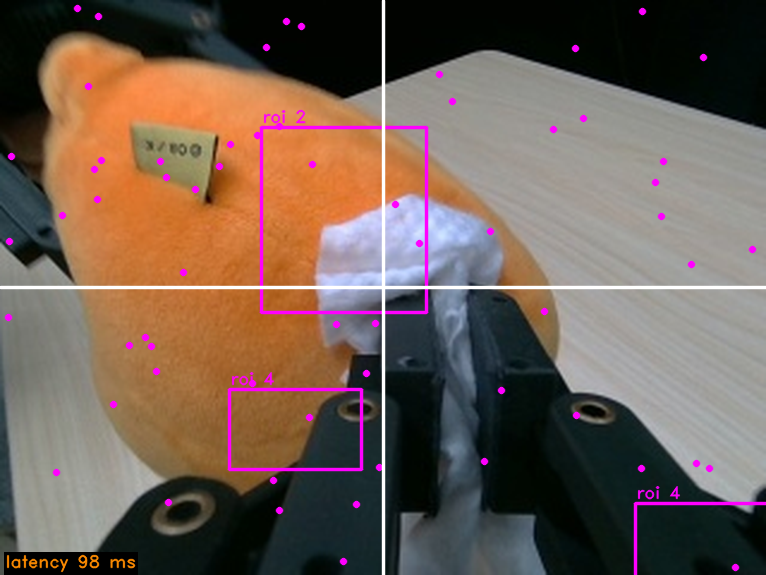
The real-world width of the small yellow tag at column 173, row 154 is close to 1.0 cm.
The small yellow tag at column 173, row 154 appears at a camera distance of 9.4 cm.
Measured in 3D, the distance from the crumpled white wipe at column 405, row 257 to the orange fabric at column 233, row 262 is 3.2 cm.
